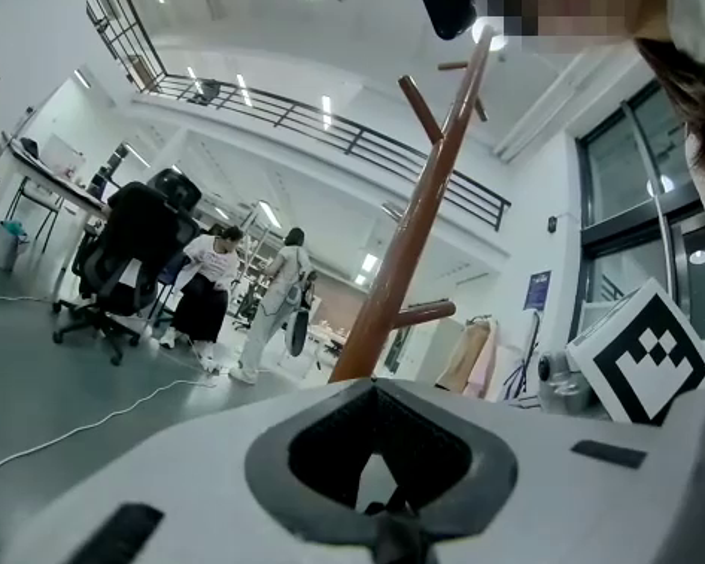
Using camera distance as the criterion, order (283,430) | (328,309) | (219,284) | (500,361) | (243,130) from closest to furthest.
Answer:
(283,430), (500,361), (219,284), (243,130), (328,309)

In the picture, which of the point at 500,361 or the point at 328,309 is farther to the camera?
the point at 328,309

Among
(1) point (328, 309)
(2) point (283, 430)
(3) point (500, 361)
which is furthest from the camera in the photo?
(1) point (328, 309)

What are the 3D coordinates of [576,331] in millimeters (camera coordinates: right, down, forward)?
(1888, 459, 1381)

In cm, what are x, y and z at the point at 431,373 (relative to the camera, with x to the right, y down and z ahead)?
(96.3, 115.1, 258.8)

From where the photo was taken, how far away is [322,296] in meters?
5.016

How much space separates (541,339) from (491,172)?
8.323 ft

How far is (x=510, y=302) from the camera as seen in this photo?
2045mm

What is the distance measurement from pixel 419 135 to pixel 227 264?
321.5 cm

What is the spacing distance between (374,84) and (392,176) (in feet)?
6.871

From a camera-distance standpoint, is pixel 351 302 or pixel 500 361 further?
pixel 351 302

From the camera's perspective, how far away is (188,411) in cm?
108.4

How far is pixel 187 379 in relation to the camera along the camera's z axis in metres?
1.381

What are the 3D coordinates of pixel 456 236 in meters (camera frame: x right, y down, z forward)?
(1.269, -0.552, 2.529)

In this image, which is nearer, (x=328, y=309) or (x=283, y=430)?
(x=283, y=430)

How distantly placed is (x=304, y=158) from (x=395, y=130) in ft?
4.845

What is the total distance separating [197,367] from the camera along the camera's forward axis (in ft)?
5.406

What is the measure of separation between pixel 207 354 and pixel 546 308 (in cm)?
305.5

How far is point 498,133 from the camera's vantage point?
8.985 feet

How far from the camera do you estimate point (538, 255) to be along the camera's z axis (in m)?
1.850

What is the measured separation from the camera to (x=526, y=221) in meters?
2.193

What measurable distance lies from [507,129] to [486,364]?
3.497 meters

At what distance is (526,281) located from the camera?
6.256 feet
